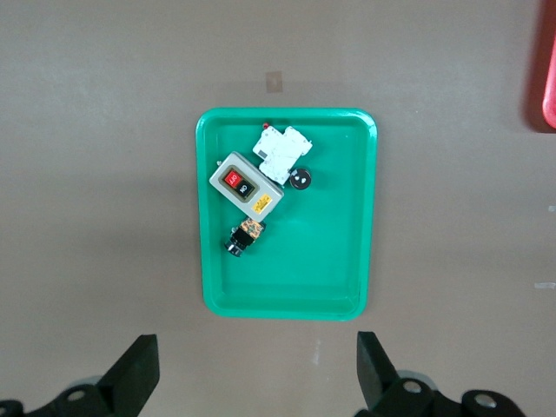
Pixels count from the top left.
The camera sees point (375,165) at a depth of 51.5 cm.
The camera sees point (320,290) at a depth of 56.6 cm.
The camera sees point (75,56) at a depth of 50.6 cm.
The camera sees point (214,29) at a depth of 48.5 cm.
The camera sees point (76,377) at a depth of 63.7 cm.
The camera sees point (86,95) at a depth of 51.8 cm.
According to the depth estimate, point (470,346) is 57.3 cm from the camera.
